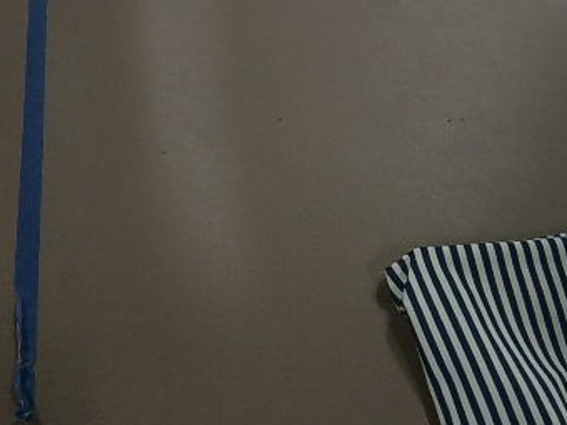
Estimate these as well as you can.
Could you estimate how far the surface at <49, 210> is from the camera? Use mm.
Looks like 363 millimeters.
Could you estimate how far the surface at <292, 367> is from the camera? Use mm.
Looks like 335 millimeters.
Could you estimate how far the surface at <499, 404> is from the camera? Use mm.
Looks like 327 millimeters.
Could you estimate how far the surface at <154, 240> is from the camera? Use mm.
Looks like 360 millimeters.
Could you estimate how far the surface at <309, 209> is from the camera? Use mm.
Looks like 374 millimeters.
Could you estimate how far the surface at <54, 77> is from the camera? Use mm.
Looks like 401 millimeters.
